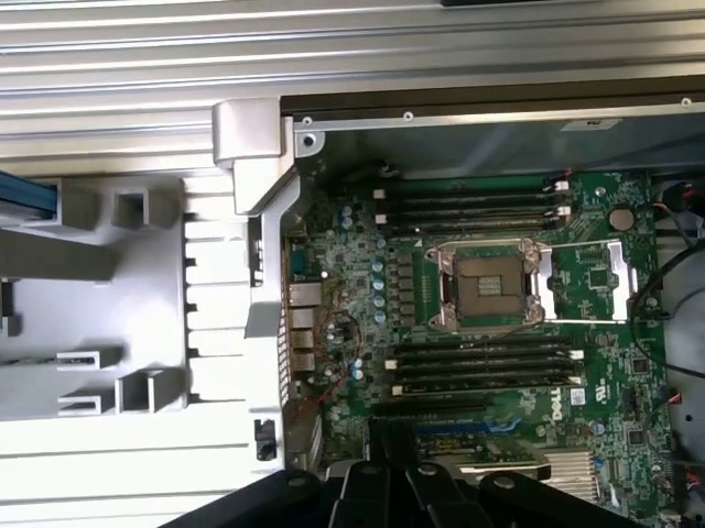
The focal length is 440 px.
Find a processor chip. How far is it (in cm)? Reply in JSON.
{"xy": [488, 281], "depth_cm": 36.1}
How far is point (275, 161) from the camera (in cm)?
21.5
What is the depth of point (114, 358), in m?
0.36
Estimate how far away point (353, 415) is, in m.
0.36
